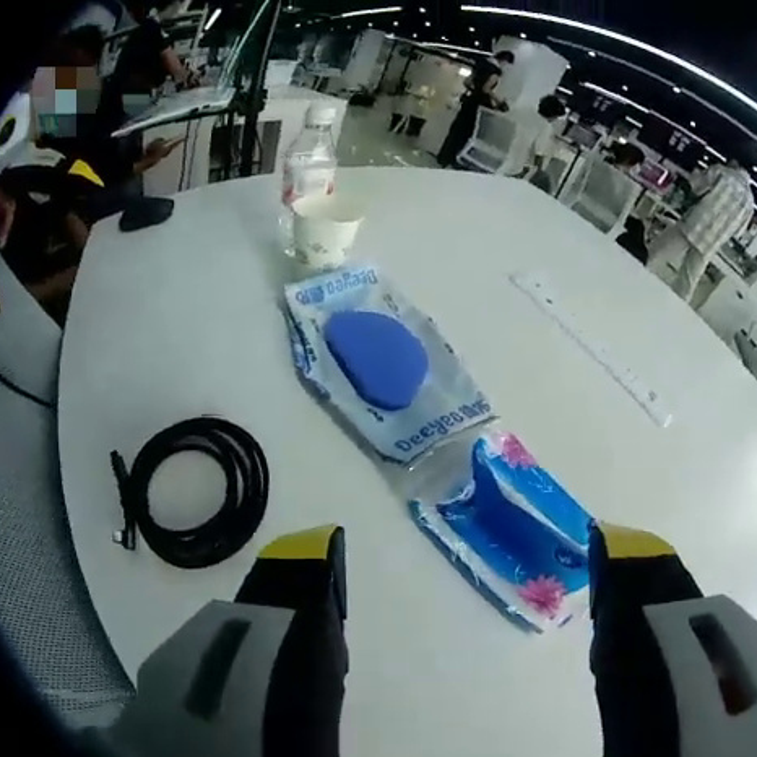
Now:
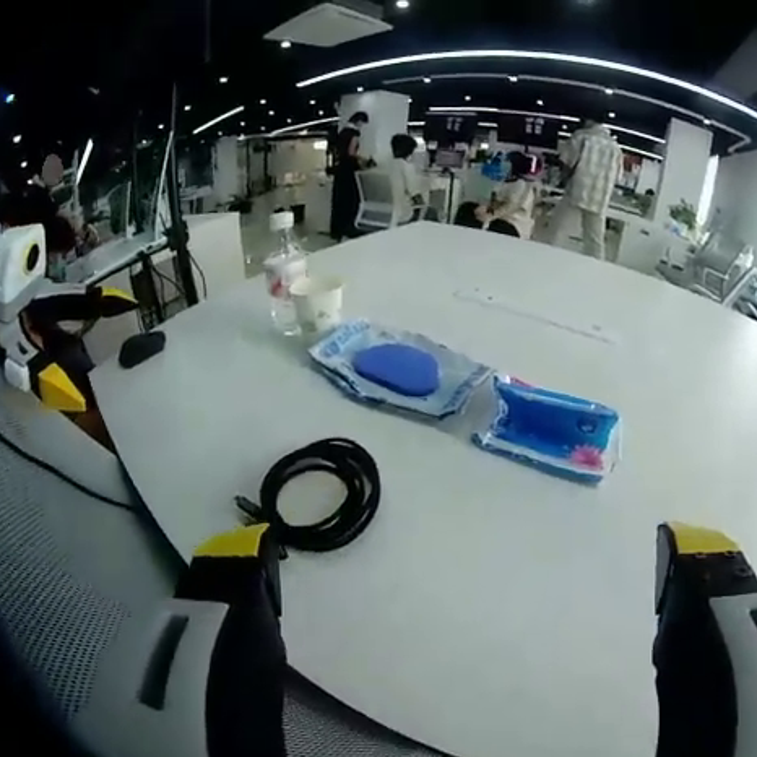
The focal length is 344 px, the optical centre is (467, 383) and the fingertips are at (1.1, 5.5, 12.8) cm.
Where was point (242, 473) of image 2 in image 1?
[141, 422]
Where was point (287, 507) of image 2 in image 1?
[158, 492]
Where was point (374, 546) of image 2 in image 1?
[220, 584]
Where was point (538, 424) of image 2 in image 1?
[503, 528]
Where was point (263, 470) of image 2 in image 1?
[155, 430]
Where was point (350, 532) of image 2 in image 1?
[200, 553]
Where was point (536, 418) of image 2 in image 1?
[505, 521]
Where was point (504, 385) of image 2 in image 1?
[485, 457]
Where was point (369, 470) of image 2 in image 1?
[256, 490]
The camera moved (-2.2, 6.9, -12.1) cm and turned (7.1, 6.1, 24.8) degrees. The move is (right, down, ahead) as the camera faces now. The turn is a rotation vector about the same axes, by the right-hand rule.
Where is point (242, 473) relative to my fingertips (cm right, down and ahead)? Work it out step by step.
Same point in image 1: (141, 422)
Lens distortion: too large to triangulate
Estimated depth: about 25.8 cm
Right of the camera: about -20.5 cm
Down from the camera: about 8.3 cm
From the fingertips = (right, down, depth) - fingertips = (-20.5, 8.3, 25.8) - (1.1, 5.5, 12.8) = (-21.6, 2.8, 13.0) cm
Between the fingers? no
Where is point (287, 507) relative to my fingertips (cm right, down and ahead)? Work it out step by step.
Same point in image 1: (158, 492)
Lens distortion: too large to triangulate
Estimated depth: about 24.1 cm
Right of the camera: about -14.7 cm
Down from the camera: about 10.2 cm
From the fingertips = (right, down, depth) - fingertips = (-14.7, 10.2, 24.1) - (1.1, 5.5, 12.8) = (-15.8, 4.7, 11.3) cm
Between the fingers? no
